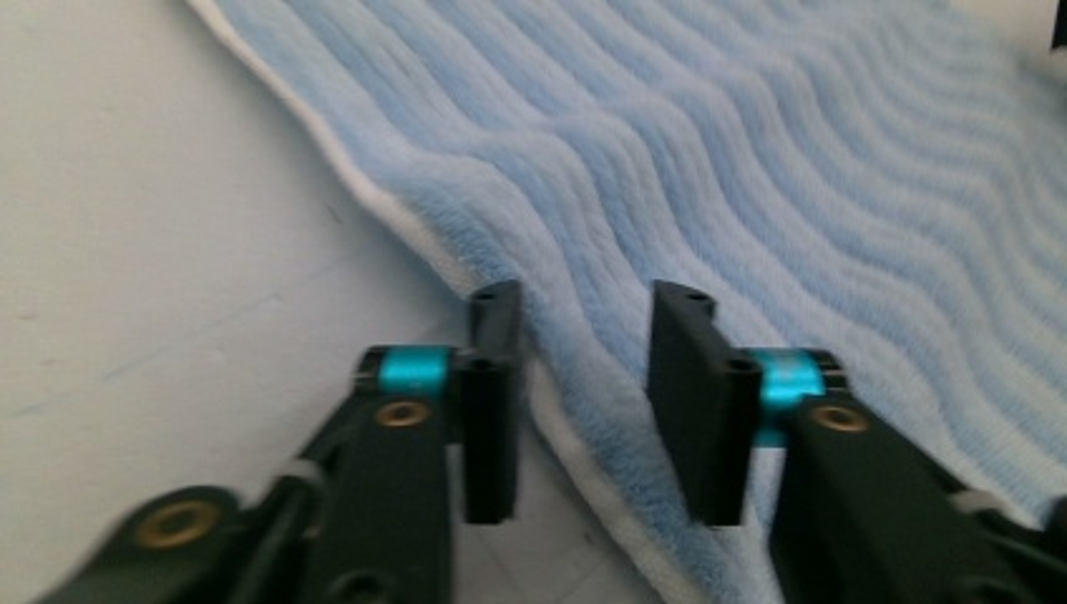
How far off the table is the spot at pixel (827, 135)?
Approximately 0.0 centimetres.
